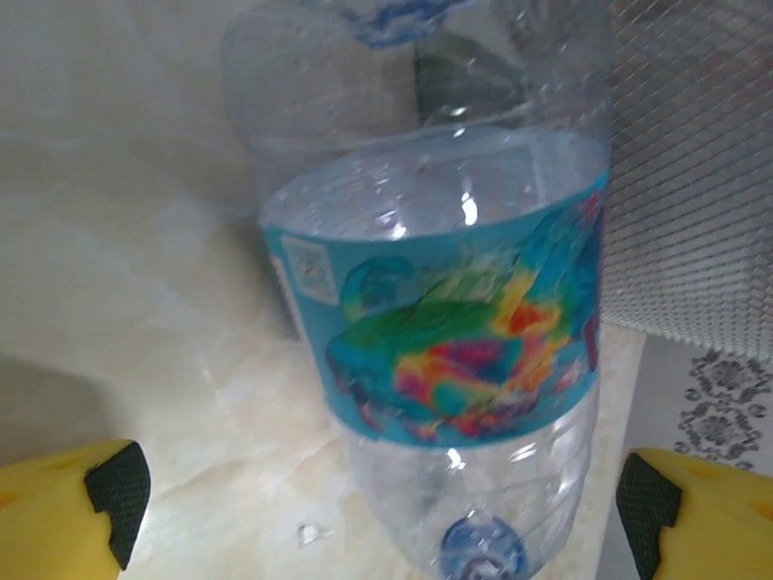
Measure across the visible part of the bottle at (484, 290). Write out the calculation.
Real span ≈ 6.1 cm
Opposite edges: (285, 290), (598, 290)
Apparent span = 598 − 285 = 313 px
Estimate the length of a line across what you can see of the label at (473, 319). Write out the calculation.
Real span ≈ 5.7 cm
Opposite edges: (310, 345), (597, 301)
Apparent span = √((597 − 310)² + (345 − 301)²) = 290 px
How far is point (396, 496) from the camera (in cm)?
11.5
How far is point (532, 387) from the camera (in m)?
0.090
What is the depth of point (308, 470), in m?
0.143
